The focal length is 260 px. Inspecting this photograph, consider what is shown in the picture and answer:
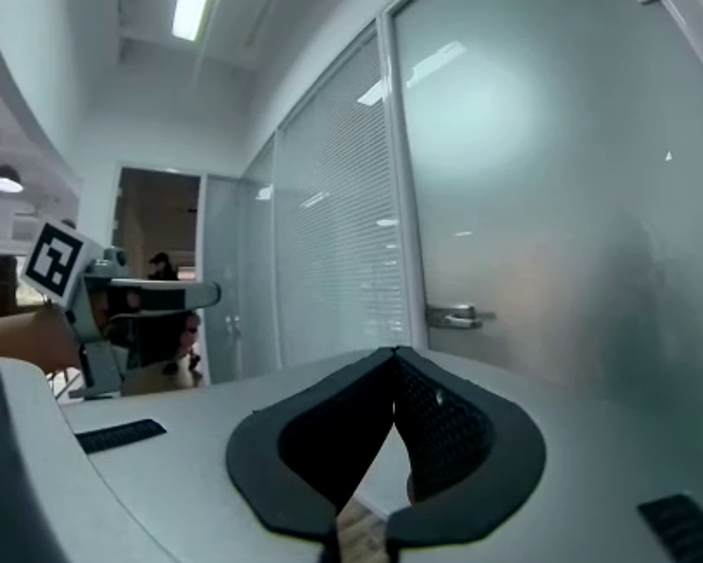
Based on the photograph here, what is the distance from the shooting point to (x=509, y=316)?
24.55 inches

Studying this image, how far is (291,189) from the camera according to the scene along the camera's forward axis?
152.7cm

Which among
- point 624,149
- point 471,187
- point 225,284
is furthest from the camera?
point 225,284

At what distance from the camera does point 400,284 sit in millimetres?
896

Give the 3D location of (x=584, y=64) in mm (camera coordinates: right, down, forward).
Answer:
(545, -480, 330)

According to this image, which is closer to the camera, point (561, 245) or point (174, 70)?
point (561, 245)

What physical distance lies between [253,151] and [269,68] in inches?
33.99

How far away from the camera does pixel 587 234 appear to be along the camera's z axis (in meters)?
0.44

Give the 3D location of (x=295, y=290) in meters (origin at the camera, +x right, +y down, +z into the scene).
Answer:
(-0.330, 0.055, 1.563)

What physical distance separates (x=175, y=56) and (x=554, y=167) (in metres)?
3.67

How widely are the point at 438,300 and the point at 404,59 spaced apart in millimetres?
923

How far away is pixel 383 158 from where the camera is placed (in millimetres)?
892

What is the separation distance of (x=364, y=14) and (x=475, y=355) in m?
1.58

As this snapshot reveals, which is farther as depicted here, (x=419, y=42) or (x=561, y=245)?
(x=419, y=42)

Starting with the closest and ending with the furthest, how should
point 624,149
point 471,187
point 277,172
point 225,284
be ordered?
point 624,149
point 471,187
point 277,172
point 225,284

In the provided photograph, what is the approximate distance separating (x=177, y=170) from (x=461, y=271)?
106.42 inches

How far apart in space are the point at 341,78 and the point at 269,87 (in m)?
1.33

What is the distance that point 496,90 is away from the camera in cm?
53.1

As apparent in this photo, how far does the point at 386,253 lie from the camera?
93.6 cm

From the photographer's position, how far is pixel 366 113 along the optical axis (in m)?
0.94

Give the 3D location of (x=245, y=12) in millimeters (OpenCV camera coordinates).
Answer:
(-1147, -2457, 1630)

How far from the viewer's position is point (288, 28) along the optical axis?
1.67 m

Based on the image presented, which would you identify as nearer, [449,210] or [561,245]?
[561,245]
